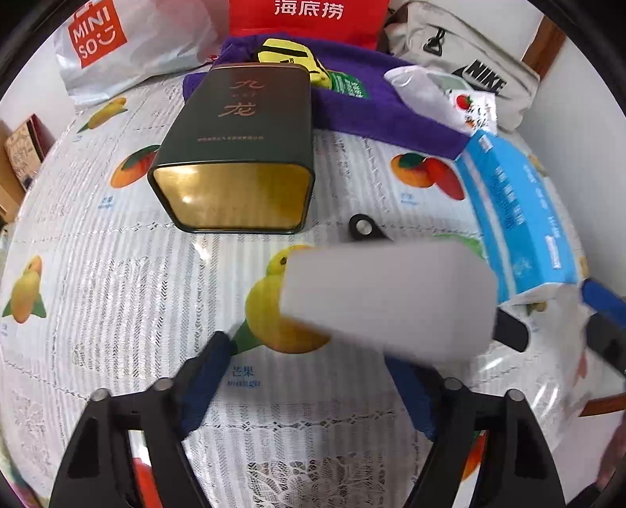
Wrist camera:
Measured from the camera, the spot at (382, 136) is twenty centimetres away.
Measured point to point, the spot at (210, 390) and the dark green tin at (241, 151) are ten centimetres apart.
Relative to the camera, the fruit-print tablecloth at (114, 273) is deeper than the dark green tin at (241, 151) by three centimetres.
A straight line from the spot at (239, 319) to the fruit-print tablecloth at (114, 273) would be nine centimetres long.
